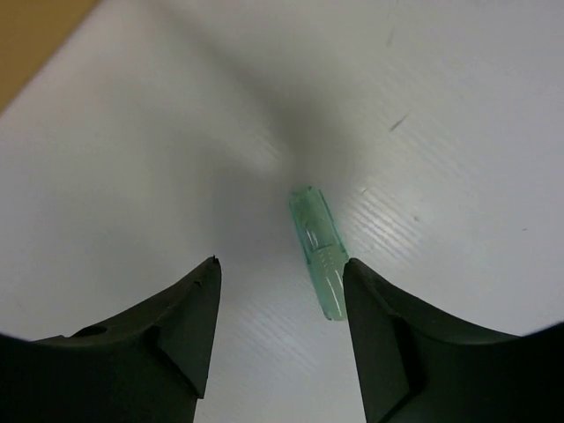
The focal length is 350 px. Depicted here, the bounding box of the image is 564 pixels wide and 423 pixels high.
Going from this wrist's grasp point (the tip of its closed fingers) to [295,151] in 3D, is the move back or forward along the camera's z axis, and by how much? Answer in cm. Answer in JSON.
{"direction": "forward", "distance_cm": 5.2}

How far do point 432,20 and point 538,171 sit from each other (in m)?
0.105

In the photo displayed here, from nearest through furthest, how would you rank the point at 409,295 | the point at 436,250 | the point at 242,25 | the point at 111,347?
the point at 111,347, the point at 409,295, the point at 242,25, the point at 436,250

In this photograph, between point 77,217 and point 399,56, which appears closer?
point 399,56

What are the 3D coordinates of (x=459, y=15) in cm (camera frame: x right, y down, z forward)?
(9.1, -10.7, 18.2)

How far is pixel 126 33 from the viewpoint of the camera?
19.0 cm

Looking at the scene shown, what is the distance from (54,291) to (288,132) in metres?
0.185

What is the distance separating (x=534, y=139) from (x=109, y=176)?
24.9 cm

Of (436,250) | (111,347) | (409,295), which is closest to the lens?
(111,347)

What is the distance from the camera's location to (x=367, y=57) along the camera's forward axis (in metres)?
0.189

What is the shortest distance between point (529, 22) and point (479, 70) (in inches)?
1.30

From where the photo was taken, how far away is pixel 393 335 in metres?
0.084

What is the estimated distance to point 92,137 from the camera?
203 mm

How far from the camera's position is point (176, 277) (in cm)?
22.1

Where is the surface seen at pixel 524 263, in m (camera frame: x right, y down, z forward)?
(0.145, 0.029, 0.211)

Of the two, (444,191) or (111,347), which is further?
(444,191)

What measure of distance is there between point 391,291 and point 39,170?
0.217 meters

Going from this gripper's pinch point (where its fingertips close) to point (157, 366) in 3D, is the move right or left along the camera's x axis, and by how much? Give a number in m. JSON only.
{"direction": "left", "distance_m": 0.026}

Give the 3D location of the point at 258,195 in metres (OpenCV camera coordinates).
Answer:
(-0.018, -0.012, 0.207)

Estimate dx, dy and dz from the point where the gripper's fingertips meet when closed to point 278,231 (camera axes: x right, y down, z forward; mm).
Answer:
(-3, -12, 63)

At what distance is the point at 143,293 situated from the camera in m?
0.224

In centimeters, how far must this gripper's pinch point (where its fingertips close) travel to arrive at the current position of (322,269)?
6.2

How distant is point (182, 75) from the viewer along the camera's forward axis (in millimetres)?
194

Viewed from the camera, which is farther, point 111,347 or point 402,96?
point 402,96

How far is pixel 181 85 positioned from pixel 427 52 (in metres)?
0.138

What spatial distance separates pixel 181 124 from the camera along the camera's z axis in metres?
0.200

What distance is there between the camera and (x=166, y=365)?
0.262 feet
